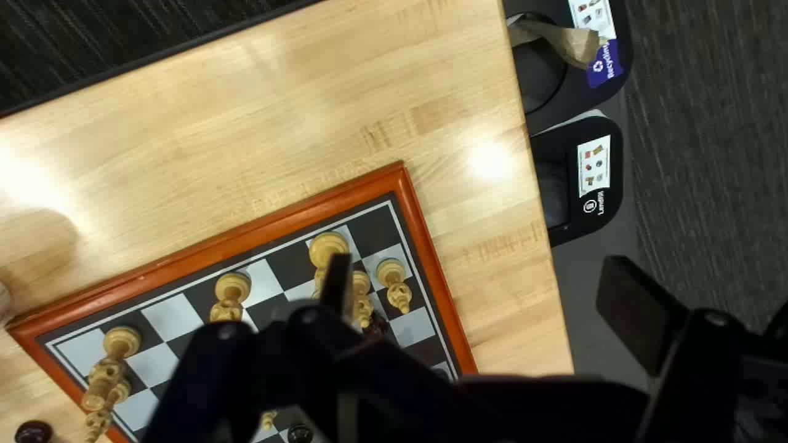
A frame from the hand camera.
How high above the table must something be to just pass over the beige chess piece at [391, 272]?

It reaches 4.7 cm.

